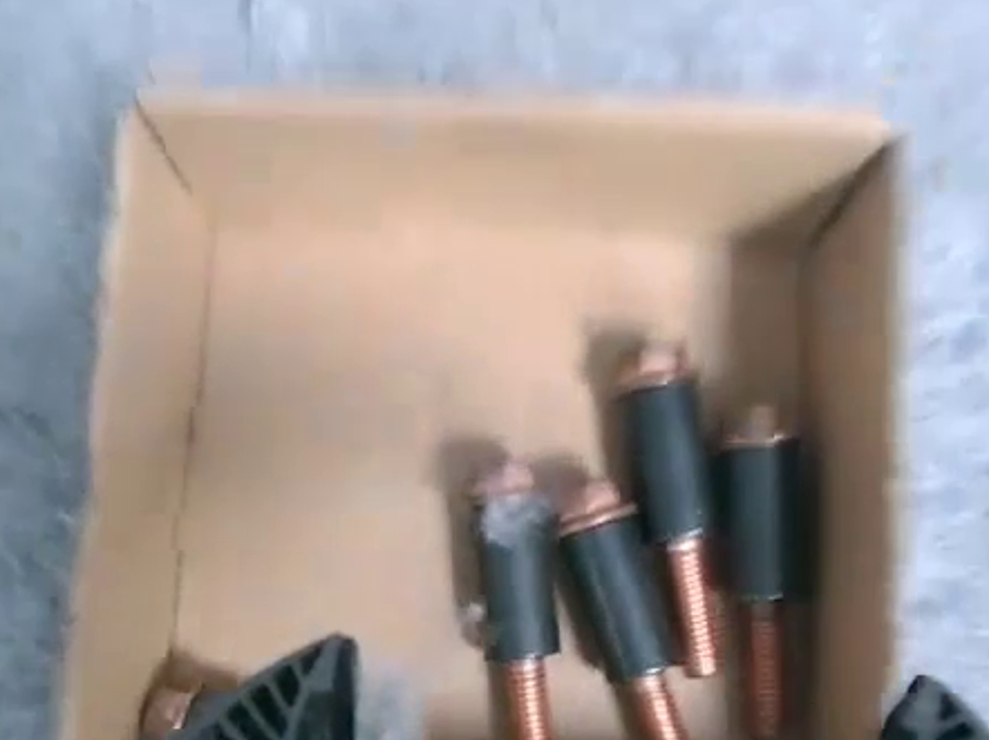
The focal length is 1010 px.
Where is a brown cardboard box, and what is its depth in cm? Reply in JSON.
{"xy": [363, 289], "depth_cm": 25.0}
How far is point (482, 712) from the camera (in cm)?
23.4
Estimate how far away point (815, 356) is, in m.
0.229
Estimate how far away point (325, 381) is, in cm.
24.8
